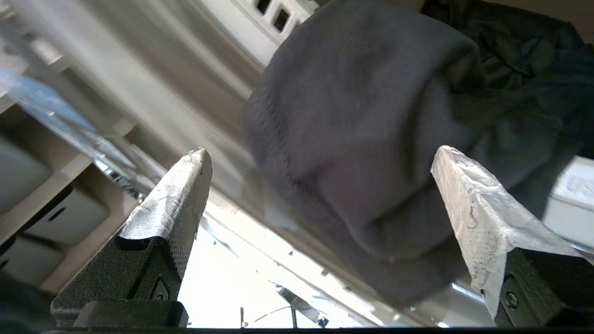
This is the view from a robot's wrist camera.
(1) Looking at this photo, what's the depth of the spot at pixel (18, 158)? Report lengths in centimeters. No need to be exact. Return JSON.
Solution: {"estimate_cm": 107}
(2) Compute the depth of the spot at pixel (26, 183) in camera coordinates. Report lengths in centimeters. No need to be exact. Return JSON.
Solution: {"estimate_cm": 114}
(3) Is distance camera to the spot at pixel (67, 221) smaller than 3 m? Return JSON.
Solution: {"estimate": true}
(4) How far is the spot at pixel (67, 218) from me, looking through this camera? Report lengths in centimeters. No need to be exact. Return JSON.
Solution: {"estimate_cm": 131}
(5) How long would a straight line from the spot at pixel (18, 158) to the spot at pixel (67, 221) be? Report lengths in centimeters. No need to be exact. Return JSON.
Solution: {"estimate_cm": 37}
